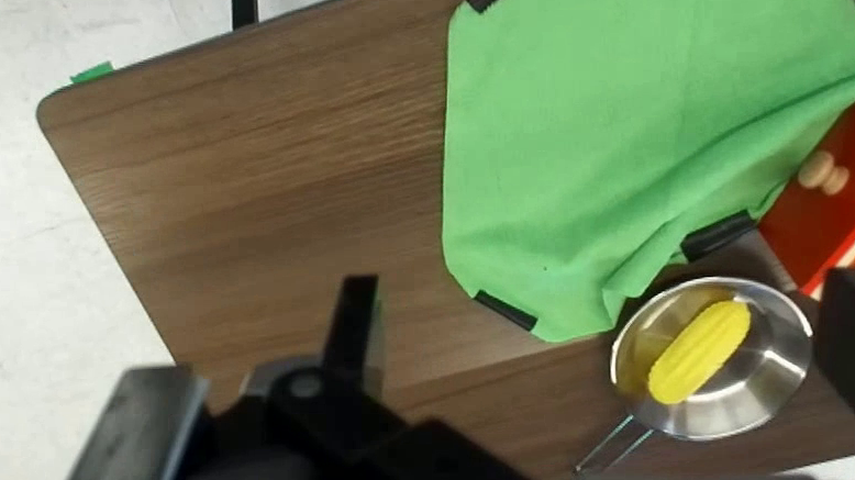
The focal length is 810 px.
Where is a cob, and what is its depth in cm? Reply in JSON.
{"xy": [699, 353], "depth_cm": 56.2}
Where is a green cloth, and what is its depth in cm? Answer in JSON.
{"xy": [621, 91], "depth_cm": 50.7}
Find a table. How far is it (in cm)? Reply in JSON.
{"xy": [258, 180], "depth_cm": 52.8}
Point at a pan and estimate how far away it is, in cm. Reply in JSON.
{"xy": [779, 376], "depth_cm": 58.6}
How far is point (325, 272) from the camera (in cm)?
55.9
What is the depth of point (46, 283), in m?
1.319
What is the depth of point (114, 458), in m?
0.097
